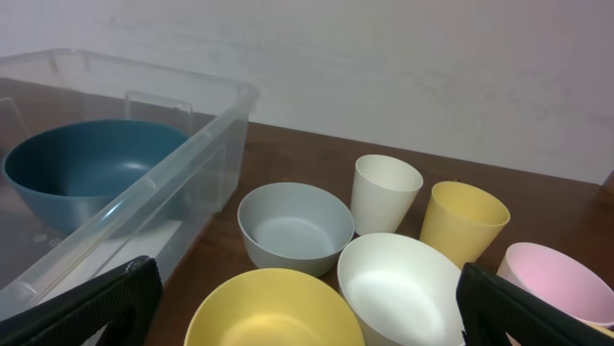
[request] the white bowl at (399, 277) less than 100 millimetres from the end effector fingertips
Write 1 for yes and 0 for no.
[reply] 0
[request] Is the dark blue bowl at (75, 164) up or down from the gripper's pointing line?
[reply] Down.
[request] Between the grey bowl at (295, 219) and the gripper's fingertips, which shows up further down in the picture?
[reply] The gripper's fingertips.
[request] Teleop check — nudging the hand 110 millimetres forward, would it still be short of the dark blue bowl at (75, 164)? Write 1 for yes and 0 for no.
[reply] 1
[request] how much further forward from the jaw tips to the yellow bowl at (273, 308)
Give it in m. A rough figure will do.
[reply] ~0.12 metres.
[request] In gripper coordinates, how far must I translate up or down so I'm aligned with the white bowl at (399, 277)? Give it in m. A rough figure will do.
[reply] 0.16 metres down.
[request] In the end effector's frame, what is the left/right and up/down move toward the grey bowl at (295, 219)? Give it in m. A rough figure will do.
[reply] 0.01 metres to the left; 0.14 metres down.
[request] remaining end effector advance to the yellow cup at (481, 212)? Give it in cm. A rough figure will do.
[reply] ~22 centimetres.
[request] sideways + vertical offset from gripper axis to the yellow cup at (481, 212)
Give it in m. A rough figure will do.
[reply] 0.20 metres to the right; 0.11 metres down.
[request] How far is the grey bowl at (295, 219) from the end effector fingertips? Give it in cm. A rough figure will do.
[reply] ~29 centimetres.
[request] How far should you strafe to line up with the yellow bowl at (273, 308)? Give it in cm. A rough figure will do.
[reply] 3 centimetres to the left.
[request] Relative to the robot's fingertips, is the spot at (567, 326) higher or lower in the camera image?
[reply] Lower.
